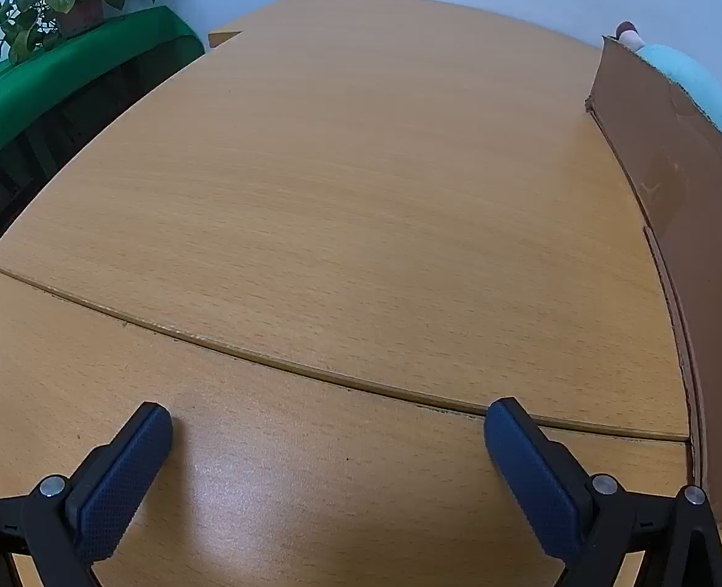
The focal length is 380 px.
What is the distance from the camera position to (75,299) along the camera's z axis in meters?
0.132

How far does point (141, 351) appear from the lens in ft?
0.400

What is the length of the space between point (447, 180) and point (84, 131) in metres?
0.937

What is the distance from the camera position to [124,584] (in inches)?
2.87

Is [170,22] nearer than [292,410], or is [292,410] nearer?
[292,410]

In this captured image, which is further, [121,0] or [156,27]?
[156,27]

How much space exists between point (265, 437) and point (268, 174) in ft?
0.427

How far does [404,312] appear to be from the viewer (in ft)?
0.453

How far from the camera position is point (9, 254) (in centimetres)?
14.4

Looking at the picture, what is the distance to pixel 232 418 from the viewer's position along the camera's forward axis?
4.40 inches

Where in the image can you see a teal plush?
(695, 95)

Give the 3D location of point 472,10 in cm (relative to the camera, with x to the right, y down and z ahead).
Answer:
(23.0, -54.4, 55.7)

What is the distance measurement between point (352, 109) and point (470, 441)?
0.209 metres

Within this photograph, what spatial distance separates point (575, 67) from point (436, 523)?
55.1 centimetres

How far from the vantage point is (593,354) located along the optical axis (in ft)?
0.430

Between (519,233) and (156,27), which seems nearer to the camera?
(519,233)

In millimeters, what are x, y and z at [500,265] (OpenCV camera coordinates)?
(60, -12, 155)

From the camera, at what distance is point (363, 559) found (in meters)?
0.089
